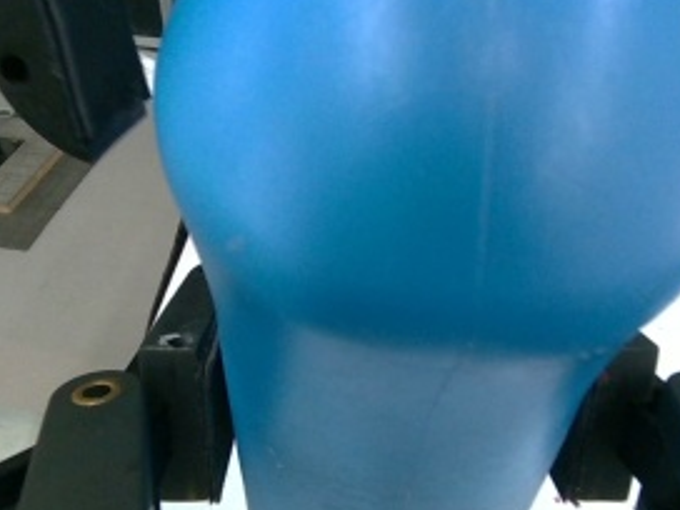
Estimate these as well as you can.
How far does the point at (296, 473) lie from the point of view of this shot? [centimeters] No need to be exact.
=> 7
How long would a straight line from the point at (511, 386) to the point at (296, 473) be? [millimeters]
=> 33
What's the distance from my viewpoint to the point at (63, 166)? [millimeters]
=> 1527
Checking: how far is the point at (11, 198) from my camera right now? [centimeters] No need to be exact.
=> 137
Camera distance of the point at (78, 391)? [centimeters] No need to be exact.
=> 7
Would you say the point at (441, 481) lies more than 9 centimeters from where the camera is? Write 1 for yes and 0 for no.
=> 0
